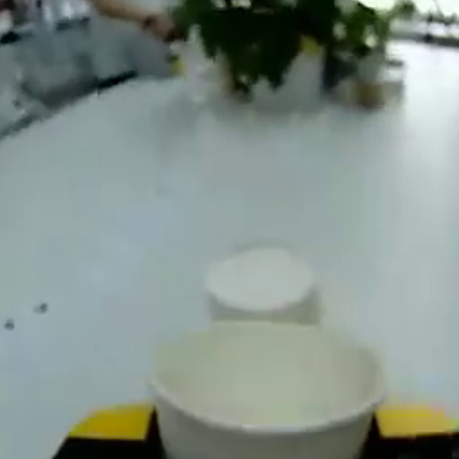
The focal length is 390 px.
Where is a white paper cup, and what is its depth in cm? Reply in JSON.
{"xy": [259, 282], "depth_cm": 17.9}
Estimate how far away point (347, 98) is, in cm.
67.0
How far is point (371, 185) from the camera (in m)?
0.421
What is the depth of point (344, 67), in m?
0.655
